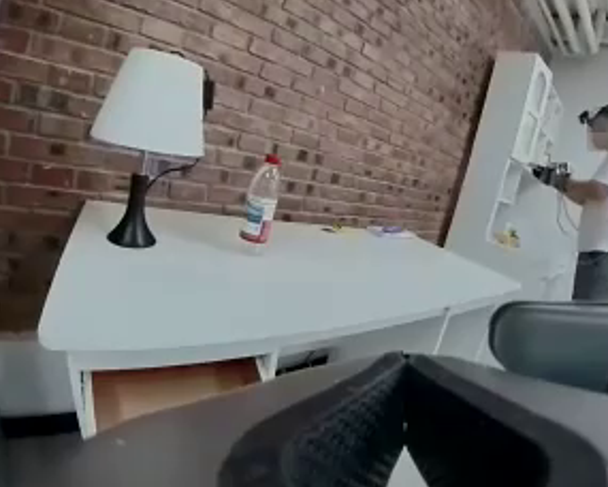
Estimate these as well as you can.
Q1. Estimate the depth separation of the spot at (x=496, y=221) relative to the spot at (x=171, y=370).
[A] 638 mm [B] 1013 mm
A1. [B]

Q2. How far is it from the spot at (x=455, y=122) over to the spot at (x=391, y=344)?
[A] 1292 mm [B] 2551 mm [C] 5037 mm
A2. [A]

Q3. Estimate the camera's range to the spot at (x=427, y=265).
[A] 969 mm [B] 2038 mm
A3. [A]

Q4. Is it the case that the spot at (x=161, y=347) lies farther from the camera than the spot at (x=391, y=344)?
[A] No [B] Yes
A4. [A]

Q5. Which is the closer of the two, the spot at (x=455, y=122) or the spot at (x=276, y=191)?
[A] the spot at (x=276, y=191) [B] the spot at (x=455, y=122)
A5. [A]

Q6. Tell me the distance between the spot at (x=276, y=191) and the spot at (x=171, y=370).
[A] 233 mm [B] 130 mm [C] 73 mm [D] 418 mm
A6. [D]

